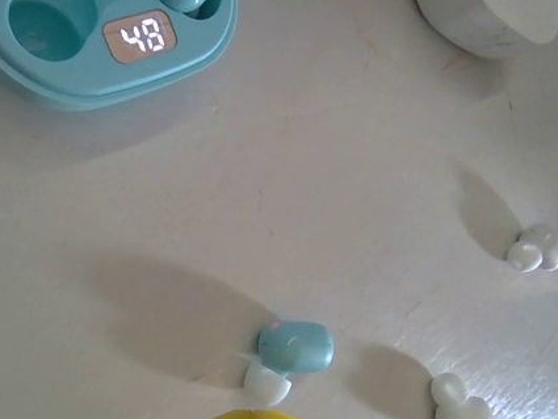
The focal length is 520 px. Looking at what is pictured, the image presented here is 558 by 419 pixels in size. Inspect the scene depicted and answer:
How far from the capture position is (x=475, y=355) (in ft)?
0.66

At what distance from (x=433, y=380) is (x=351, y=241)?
0.06m

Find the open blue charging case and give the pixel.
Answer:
(92, 37)

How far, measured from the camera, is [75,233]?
0.371ft

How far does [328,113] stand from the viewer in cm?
16.1

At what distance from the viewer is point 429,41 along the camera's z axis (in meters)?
0.19

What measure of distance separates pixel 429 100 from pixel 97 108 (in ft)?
0.41

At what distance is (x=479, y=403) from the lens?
0.18m

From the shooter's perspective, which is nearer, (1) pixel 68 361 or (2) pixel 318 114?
(1) pixel 68 361

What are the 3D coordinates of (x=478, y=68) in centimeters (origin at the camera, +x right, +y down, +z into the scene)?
(7.7, -5.4, 20.9)

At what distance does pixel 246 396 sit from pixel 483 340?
0.11 metres

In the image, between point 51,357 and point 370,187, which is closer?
point 51,357

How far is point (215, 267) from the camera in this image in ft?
0.44

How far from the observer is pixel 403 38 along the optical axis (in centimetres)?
18.3

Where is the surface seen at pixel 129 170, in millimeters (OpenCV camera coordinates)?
(-36, -9, 122)

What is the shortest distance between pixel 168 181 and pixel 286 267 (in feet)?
0.14

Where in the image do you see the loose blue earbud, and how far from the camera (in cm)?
[294, 346], 13.2 cm

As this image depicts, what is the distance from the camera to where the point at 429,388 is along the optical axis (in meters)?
0.18

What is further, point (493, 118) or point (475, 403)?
point (493, 118)
